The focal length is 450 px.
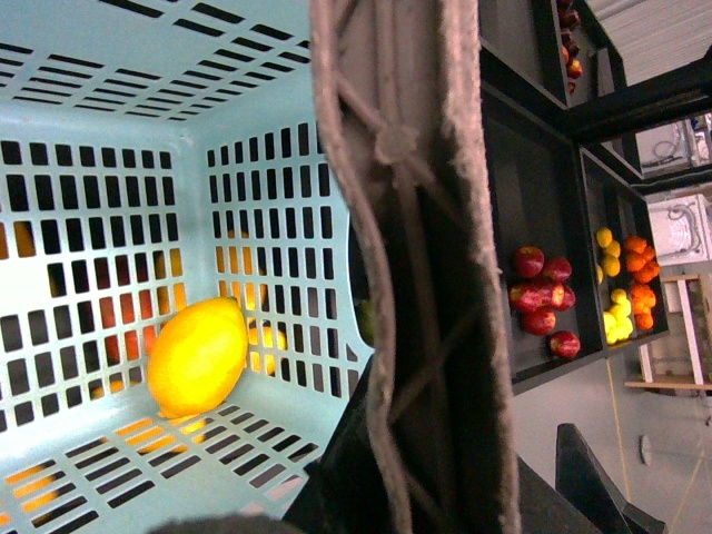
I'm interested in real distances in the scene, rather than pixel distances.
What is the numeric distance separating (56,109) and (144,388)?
18.7cm

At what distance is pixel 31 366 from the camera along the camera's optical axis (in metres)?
0.27

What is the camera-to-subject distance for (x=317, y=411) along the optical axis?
0.987 feet

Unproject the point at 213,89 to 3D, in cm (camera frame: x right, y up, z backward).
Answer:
(-8.4, 10.8, -26.1)

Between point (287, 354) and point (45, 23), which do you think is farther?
point (287, 354)

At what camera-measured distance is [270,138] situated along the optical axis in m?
0.29

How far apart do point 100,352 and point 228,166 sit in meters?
0.15

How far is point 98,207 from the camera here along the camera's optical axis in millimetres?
288

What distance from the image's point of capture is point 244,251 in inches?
12.72

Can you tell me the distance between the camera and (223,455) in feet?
0.89

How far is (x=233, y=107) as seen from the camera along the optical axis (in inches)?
11.39

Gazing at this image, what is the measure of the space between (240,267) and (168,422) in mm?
118

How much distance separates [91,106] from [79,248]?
8.8 centimetres

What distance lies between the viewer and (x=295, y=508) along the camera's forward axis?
6.3 centimetres

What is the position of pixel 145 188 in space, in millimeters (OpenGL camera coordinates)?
(-148, 59, -311)

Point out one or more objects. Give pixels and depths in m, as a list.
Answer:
- yellow lemon [198,356]: 0.302 m
